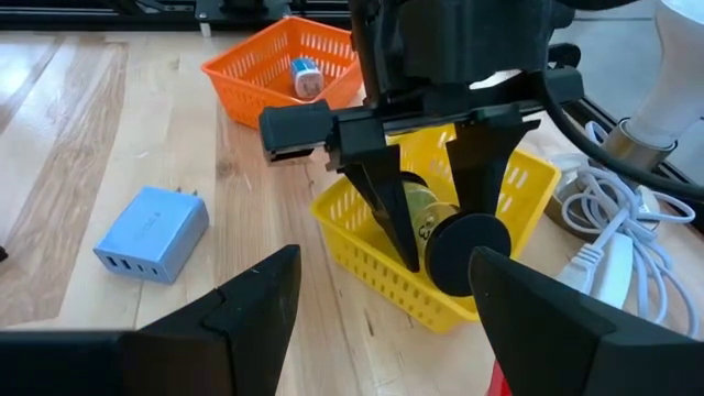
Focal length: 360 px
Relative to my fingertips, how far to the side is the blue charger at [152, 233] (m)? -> Maybe 0.136 metres to the left.
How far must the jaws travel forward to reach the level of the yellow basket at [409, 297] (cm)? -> 7.9 centimetres.
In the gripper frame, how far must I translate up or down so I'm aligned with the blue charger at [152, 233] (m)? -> Move the gripper 0.042 metres down.
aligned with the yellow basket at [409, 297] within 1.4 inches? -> No.
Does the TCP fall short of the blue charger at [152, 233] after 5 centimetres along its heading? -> Yes.
